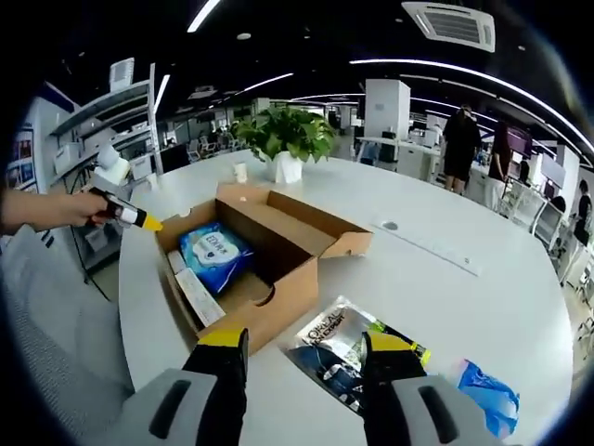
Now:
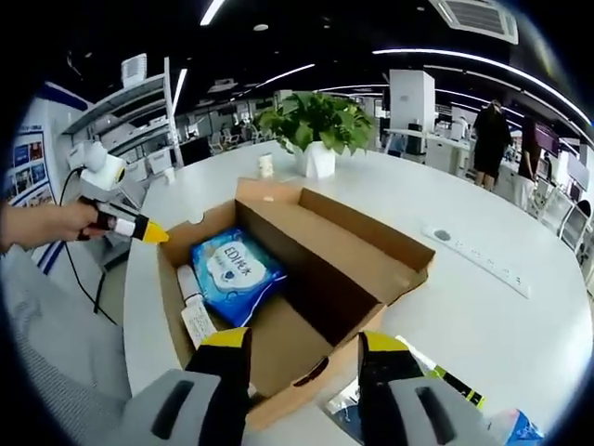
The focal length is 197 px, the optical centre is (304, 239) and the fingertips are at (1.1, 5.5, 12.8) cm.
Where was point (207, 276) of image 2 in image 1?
[192, 257]
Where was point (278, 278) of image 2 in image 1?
[247, 254]
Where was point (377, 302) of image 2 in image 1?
[310, 256]
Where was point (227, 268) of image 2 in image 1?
[209, 250]
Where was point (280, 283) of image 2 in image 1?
[248, 258]
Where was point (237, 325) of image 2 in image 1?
[215, 290]
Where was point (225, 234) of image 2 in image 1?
[206, 226]
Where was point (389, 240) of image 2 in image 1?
[336, 227]
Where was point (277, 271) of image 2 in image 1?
[247, 250]
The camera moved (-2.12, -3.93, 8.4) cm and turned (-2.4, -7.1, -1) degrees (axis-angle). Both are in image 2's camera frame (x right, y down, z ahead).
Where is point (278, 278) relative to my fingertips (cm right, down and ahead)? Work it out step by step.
Match in image 1: (247, 254)
Lens distortion: small
Corrected for the turn = (247, 254) rotated by (2.4, 7.1, 1) degrees = (273, 245)
Disparity in y = 245 - 278 = -33 px
Pixels from centre = 245 - 239 = 6 px
Depth = (focal length * move down - pixels from centre * move ahead) / disparity = (197 * (-3.93) - 6 * 8.4) / (-33) = (-774.21 - 50.4) / (-33) = -824.61 / (-33) = 25.0 cm
Right of the camera = (x - centre x) * depth / focal length = (278 - 304) * 25.0 / 197 = -3.3 cm
Down from the camera = (y - centre y) * depth / focal length = (278 - 239) * 25.0 / 197 = 4.9 cm
From the fingertips = (right, down, depth) - fingertips = (-3.3, 4.9, 25.0) - (1.1, 5.5, 12.8) = (-4.4, -0.6, 12.2) cm
Would closing now pinch that exact spot? no
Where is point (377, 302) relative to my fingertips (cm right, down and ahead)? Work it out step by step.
Match in image 1: (310, 256)
Lens distortion: too large to triangulate
Estimated depth ~ 14.5 cm
Right of the camera ~ 5.9 cm
Down from the camera ~ 5.1 cm
From the fingertips = (right, down, depth) - fingertips = (5.9, 5.1, 14.5) - (1.1, 5.5, 12.8) = (4.8, -0.4, 1.7) cm
Would closing now pinch that exact spot? no
